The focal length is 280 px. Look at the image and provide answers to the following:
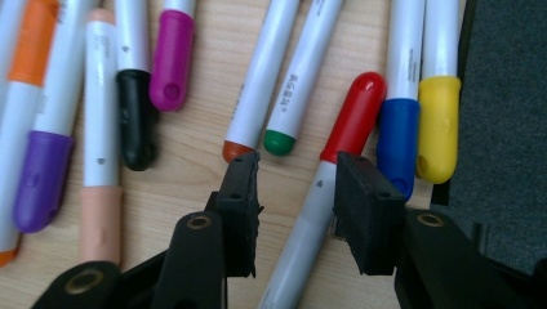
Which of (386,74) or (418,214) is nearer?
(418,214)

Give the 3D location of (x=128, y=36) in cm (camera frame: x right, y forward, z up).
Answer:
(-6.9, 13.3, 5.6)

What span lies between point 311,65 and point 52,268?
0.162 metres

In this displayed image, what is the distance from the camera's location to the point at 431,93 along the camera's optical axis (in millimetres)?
124

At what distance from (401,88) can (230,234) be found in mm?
99

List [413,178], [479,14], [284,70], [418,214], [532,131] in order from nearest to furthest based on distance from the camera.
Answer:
1. [418,214]
2. [413,178]
3. [284,70]
4. [532,131]
5. [479,14]

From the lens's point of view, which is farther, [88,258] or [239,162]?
[88,258]

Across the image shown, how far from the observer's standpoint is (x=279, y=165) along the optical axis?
0.139 meters

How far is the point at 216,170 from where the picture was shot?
0.459 ft

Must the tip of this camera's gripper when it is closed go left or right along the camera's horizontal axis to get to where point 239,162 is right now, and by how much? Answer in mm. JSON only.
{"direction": "left", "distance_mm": 19}

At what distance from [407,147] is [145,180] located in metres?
0.124

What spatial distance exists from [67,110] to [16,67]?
3.2cm

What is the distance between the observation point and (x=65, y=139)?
133 mm

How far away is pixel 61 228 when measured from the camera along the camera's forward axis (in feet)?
0.459

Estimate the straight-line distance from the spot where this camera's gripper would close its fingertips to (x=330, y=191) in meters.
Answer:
0.024

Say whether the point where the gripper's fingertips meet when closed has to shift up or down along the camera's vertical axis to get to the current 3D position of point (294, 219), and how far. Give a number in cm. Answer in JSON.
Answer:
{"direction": "down", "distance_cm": 2.5}

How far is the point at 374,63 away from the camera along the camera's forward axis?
141mm

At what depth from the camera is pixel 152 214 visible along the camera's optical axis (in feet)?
0.456

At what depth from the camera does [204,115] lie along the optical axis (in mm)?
143

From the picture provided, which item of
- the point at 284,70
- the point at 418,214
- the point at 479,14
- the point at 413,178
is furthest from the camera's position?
the point at 479,14

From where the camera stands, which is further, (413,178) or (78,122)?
(78,122)

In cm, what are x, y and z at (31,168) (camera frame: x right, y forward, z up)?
(-11.1, 12.8, -0.6)

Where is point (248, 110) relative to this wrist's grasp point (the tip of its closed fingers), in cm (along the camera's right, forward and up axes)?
(-2.0, 1.8, 2.7)

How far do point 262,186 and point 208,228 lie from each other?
2.92 inches

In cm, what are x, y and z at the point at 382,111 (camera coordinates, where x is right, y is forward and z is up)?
(5.0, 12.8, 2.0)

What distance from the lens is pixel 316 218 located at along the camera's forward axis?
12.5 centimetres

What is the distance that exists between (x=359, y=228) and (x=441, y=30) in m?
0.107
